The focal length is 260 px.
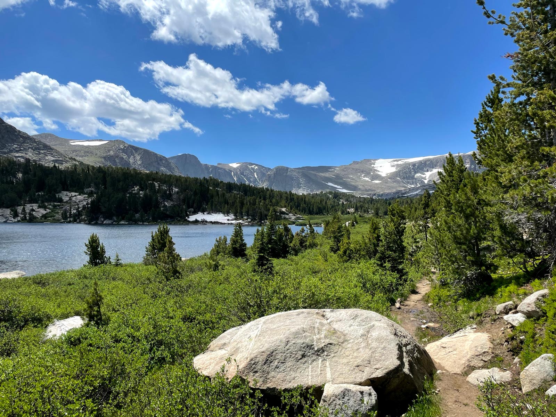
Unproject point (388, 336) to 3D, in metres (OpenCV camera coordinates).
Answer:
(3.38, 3.91, 8.06)

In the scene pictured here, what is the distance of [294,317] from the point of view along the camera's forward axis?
9094 millimetres

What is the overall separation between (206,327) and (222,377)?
765 centimetres

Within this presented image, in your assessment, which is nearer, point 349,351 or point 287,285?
point 349,351

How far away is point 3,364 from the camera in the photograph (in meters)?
7.75

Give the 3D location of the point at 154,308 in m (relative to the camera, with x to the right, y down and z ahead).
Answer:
(-7.79, 6.30, 16.72)

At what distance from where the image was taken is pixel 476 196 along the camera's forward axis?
1658cm

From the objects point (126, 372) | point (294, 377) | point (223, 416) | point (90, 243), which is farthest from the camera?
point (90, 243)

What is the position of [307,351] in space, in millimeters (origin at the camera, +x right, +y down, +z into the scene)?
(842, 4162, 7676)

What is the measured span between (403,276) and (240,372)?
2285 cm

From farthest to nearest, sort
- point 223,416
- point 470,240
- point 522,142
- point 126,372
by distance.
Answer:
point 470,240, point 522,142, point 126,372, point 223,416

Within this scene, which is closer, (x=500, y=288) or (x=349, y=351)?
(x=349, y=351)

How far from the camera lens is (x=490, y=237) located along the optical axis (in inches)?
589

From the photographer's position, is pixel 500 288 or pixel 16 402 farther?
pixel 500 288

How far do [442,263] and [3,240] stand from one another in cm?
10752

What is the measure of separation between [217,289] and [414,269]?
75.8 feet

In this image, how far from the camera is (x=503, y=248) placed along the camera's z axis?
13633mm

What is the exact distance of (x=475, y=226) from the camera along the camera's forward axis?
15602 mm

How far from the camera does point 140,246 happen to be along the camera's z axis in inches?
3068

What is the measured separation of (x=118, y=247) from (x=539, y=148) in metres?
86.1

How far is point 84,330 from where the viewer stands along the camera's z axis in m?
13.5

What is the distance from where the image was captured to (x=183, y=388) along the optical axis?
6.45 metres

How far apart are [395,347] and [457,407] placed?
80.4 inches
